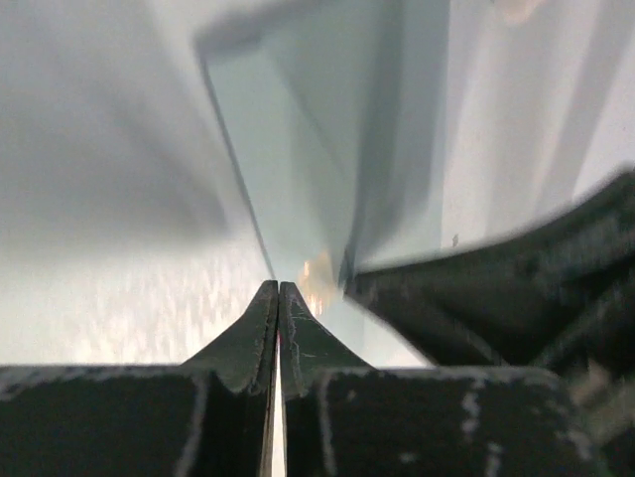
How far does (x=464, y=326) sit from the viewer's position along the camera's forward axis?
0.187 meters

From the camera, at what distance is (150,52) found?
108mm

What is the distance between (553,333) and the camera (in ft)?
0.544

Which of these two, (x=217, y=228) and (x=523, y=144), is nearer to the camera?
(x=217, y=228)

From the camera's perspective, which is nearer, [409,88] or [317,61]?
[317,61]

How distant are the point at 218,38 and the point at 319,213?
0.274 feet

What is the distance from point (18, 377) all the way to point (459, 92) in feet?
0.723

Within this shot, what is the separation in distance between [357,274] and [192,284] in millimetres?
87

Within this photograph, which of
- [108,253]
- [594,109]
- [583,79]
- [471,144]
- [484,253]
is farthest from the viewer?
[594,109]

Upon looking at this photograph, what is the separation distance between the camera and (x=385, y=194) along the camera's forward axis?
0.209 meters

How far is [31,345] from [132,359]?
36mm

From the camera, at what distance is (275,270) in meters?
0.179

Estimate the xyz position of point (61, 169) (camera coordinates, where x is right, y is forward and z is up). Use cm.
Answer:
(-6.7, 10.5, 1.8)

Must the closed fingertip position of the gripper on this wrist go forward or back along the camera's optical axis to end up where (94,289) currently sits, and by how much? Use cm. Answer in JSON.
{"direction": "back", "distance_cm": 2.3}

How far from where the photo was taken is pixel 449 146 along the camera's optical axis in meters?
0.230

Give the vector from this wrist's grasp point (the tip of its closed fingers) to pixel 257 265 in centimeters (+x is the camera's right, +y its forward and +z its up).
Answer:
(-1.0, 2.2, 0.8)

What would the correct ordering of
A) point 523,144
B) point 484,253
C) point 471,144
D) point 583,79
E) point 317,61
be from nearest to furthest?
point 317,61 < point 484,253 < point 471,144 < point 523,144 < point 583,79

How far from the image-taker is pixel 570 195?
40.6cm

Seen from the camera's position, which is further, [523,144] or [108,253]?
[523,144]

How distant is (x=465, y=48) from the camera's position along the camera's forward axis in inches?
7.93

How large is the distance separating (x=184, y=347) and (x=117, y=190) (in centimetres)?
7.2

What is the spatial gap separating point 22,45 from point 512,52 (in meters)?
0.225

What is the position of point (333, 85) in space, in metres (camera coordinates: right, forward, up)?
(0.006, 0.157, 0.056)

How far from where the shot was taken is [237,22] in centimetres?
12.1

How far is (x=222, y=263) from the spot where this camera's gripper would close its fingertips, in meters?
0.025

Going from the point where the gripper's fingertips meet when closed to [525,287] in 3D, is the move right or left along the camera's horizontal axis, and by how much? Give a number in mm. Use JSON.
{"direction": "right", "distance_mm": 92}

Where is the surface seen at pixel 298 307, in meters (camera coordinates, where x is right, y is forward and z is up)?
(-0.006, 0.117, -0.019)
